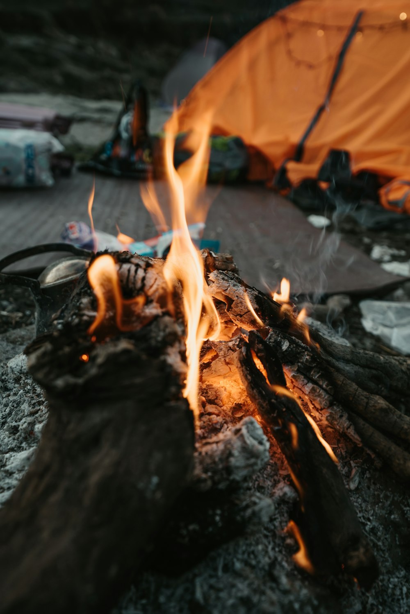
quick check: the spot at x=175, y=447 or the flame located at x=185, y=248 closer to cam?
The spot at x=175, y=447
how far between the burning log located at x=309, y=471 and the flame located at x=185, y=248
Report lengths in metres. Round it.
0.29 m
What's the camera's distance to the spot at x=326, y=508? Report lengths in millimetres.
437 mm
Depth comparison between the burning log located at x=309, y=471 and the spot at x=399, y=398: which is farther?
The spot at x=399, y=398
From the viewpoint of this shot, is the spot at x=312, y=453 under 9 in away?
No
